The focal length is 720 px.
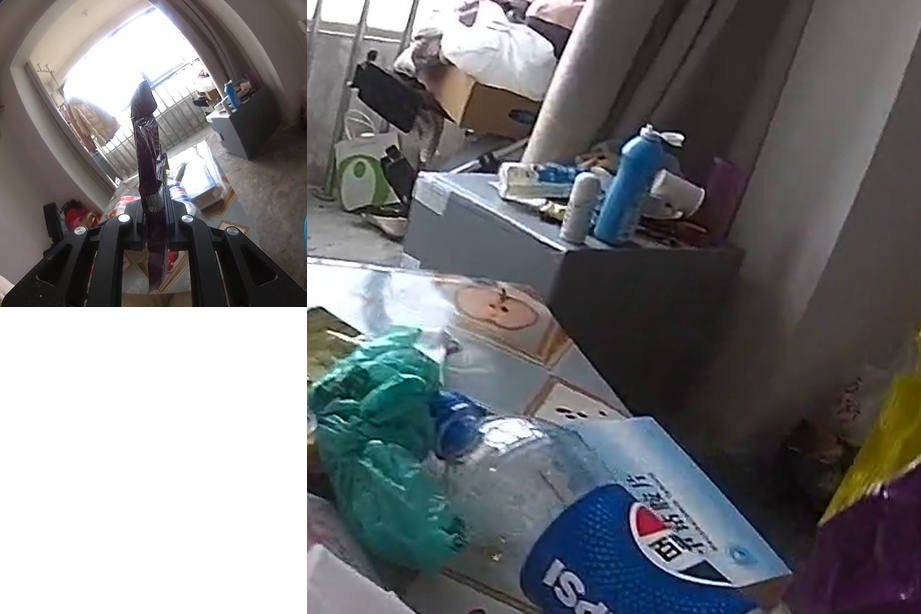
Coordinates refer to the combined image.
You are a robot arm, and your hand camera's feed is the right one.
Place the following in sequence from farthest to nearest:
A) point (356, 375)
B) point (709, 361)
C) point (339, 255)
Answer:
point (339, 255), point (709, 361), point (356, 375)

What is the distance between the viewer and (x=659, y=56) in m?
1.453

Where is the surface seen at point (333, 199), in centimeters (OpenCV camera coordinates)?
(-88.5, -38.5, 220.6)

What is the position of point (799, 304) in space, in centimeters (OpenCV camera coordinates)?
(37.9, -2.0, 144.6)

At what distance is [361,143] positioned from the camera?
2.101m

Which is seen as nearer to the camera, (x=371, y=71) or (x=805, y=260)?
(x=805, y=260)

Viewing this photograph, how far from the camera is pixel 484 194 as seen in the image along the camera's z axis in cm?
117.9

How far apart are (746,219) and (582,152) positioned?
0.383 metres

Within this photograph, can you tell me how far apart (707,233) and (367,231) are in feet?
3.588

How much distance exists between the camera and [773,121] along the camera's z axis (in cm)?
152.7

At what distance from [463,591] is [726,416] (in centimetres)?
131.3

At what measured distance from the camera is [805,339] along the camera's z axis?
147.9cm

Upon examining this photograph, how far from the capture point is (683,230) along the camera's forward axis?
1.334 m

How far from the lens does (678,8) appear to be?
55.80 inches

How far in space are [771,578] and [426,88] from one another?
166.0 centimetres

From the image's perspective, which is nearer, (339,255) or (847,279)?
(847,279)

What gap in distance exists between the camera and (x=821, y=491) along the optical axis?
4.347 feet

